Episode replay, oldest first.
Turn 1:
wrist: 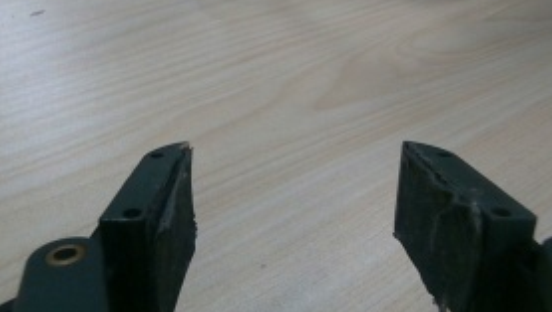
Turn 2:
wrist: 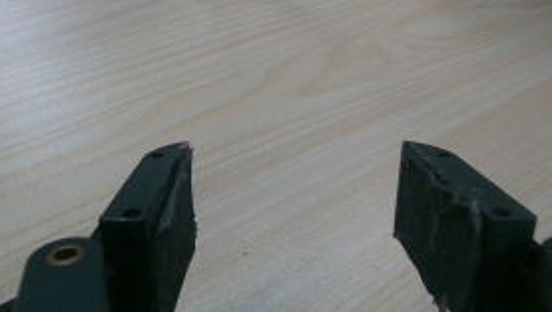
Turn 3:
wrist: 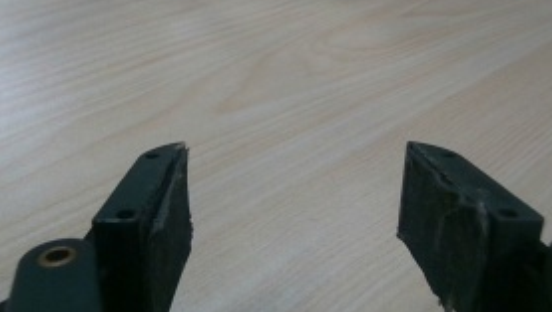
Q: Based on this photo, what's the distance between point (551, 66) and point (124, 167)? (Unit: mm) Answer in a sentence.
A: Measured point to point, point (551, 66) and point (124, 167) are 252 millimeters apart.
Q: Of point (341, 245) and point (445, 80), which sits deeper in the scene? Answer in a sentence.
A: For point (341, 245) versus point (445, 80), the deeper object is point (445, 80).
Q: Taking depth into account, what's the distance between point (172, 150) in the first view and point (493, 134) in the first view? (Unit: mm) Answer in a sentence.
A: The estimated distance from point (493, 134) in the first view to point (172, 150) in the first view is 174 millimeters.
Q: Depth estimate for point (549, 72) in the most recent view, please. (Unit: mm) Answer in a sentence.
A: From the lens, point (549, 72) in the most recent view is about 260 millimeters away.
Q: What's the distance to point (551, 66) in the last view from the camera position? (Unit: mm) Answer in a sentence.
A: As far as I can tell, point (551, 66) in the last view is 265 millimeters from the camera.
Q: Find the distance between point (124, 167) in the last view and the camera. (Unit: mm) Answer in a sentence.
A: Along the camera's viewing axis, point (124, 167) in the last view is 171 millimeters out.
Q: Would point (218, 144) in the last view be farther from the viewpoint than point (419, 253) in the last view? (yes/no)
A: Yes
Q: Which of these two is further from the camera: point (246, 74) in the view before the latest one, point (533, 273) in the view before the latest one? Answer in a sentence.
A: Between point (246, 74) in the view before the latest one and point (533, 273) in the view before the latest one, the object deeper in the scene is point (246, 74) in the view before the latest one.
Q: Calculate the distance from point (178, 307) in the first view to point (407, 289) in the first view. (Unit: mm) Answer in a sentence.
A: Between point (178, 307) in the first view and point (407, 289) in the first view, the distance is 78 millimeters.
